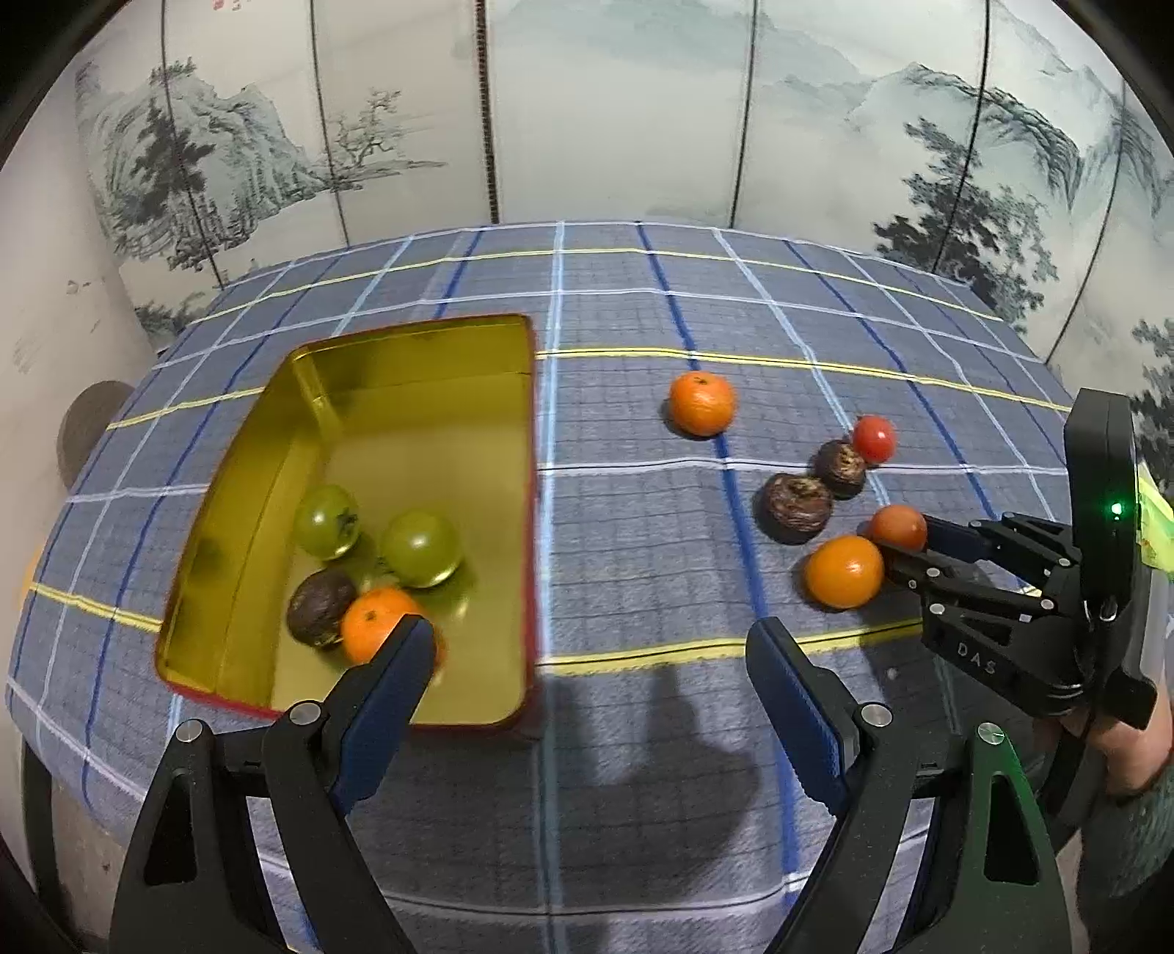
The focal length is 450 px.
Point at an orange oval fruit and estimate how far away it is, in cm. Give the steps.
Location: (703, 402)
Edge pixels: (668, 398), (736, 409)
Apparent size = sqrt((736 - 668)^2 + (409 - 398)^2) = 69 px
Real size: about 4.0 cm
Depth = focal length * real size / apparent size = 450 * 4.0 / 69 = 26.1 cm
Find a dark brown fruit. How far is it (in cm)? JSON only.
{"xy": [323, 597], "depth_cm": 16.5}
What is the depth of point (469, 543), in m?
0.220
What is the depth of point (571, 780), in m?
0.151
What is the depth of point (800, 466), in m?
0.255
